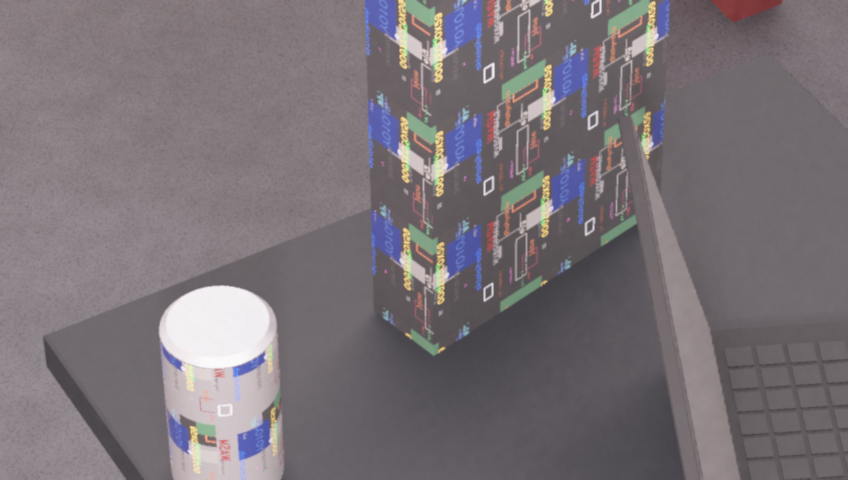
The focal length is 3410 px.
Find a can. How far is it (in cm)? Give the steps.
Position in the image: (222, 386)
Edge pixels: (164, 387), (279, 381)
Size in the image = √((279 - 164)² + (387 - 381)²) = 115 px
True size ≈ 6.5 cm
Distance from the camera = focal length × true size / size in the image = 3410 × 6.5 / 115 = 192.7 cm
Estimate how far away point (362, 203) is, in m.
3.56
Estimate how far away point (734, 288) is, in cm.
211.3
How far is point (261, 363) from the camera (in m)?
1.91
